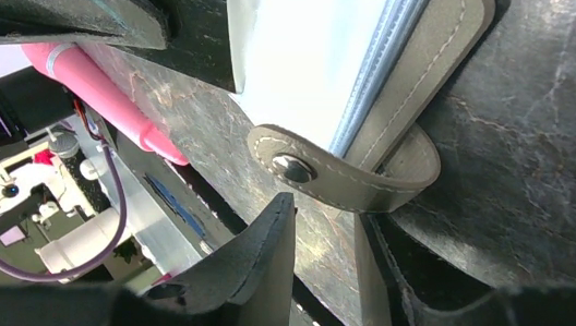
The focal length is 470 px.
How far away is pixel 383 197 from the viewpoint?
0.338ft

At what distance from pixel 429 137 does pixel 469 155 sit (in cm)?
1.1

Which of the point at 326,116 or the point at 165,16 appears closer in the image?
the point at 326,116

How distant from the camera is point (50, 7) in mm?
146

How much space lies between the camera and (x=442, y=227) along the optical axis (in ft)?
0.408

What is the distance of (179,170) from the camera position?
1.163 ft

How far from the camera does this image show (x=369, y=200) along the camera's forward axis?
103 millimetres

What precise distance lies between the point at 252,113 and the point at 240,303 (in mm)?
108

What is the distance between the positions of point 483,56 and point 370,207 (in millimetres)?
42

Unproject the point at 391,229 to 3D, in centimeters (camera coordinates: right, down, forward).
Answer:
(2.4, 1.5, 10.6)

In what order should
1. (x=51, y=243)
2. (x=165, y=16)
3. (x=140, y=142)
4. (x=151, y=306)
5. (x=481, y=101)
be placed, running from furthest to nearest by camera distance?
(x=51, y=243) → (x=140, y=142) → (x=165, y=16) → (x=481, y=101) → (x=151, y=306)

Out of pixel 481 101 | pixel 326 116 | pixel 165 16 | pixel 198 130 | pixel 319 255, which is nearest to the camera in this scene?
pixel 481 101

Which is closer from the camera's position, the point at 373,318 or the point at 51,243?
the point at 373,318

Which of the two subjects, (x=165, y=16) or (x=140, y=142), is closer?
(x=165, y=16)

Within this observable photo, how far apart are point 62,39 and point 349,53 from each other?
99 mm

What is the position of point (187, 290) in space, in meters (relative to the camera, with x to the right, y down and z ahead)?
(-0.015, 0.020, 0.075)

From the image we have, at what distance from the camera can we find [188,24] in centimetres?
15.0

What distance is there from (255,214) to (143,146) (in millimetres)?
140

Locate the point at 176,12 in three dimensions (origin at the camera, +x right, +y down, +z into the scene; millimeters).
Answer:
(-34, -47, 148)

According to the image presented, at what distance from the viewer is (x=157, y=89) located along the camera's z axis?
0.284m

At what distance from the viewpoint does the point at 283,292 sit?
109 mm

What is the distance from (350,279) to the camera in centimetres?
19.6

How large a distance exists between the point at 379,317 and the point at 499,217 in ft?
0.133
